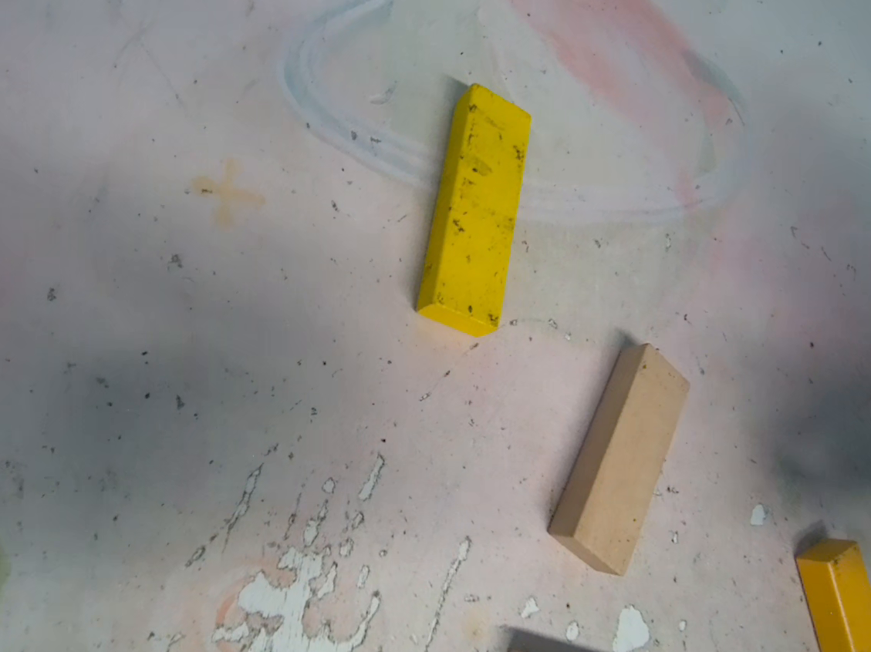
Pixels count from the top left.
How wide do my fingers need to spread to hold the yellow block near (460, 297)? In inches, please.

1.3 inches

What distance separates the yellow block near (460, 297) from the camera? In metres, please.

0.194 metres

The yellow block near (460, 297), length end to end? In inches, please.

3.8 inches

